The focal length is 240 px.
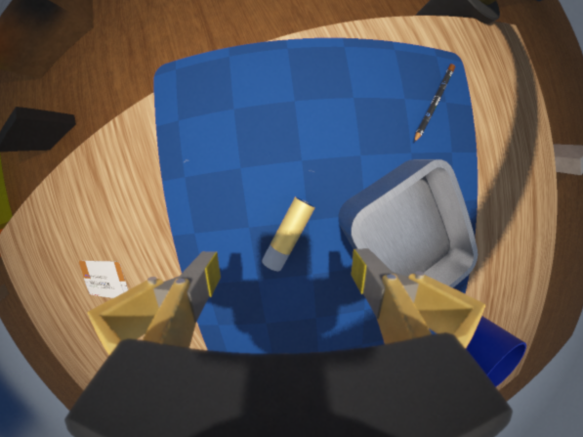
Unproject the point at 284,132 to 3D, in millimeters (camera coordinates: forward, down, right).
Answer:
(213, -81, -6)

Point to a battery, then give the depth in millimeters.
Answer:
(287, 234), 213 millimeters

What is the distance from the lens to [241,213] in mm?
229

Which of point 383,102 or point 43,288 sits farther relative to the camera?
point 43,288

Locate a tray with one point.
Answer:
(414, 222)

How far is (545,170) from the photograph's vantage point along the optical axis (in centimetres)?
23.1

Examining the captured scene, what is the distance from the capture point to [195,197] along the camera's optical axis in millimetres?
223

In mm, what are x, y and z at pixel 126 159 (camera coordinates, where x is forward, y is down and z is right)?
(210, -64, -180)

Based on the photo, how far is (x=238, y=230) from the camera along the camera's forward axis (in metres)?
0.23

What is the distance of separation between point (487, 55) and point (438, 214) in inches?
9.79

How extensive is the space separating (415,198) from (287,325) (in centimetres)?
20.2

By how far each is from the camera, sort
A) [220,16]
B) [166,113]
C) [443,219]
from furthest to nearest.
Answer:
[220,16] → [443,219] → [166,113]

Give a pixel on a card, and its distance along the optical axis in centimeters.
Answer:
(104, 278), 23.9 centimeters

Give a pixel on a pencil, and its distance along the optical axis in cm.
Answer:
[435,102], 20.2 cm

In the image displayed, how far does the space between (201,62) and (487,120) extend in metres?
0.35

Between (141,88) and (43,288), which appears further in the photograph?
(141,88)

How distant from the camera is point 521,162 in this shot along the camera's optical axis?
227mm

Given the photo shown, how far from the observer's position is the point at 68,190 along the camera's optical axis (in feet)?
0.70

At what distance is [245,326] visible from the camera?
258mm

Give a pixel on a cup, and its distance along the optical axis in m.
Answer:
(494, 348), 0.182 m

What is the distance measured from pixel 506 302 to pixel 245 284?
44.1cm

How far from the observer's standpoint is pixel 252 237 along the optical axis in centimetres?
23.4
